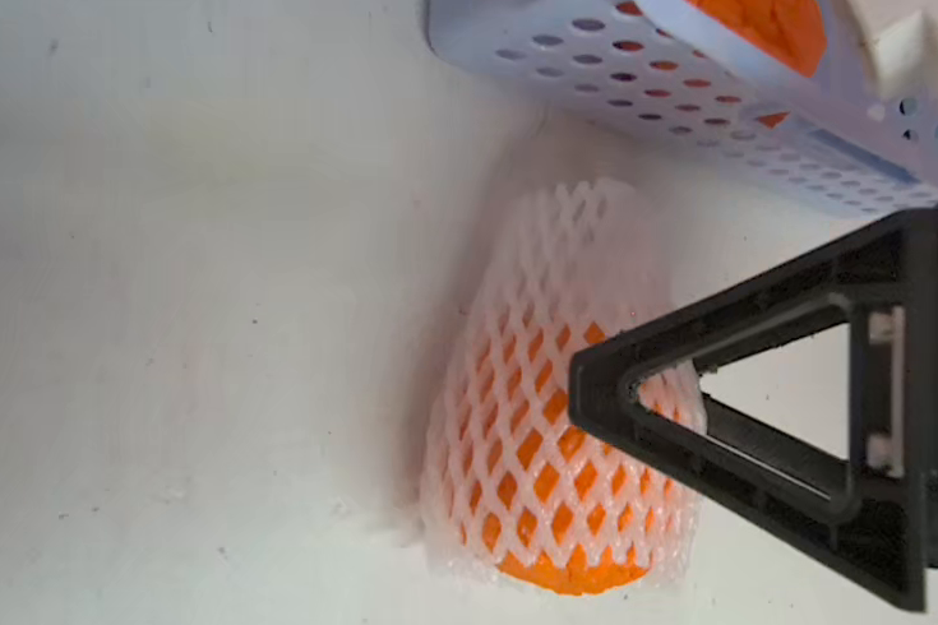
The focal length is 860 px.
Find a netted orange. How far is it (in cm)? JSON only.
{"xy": [564, 441], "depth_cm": 19.6}
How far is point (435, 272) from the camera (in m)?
0.232
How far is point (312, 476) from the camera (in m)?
0.200
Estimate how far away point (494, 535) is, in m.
0.197
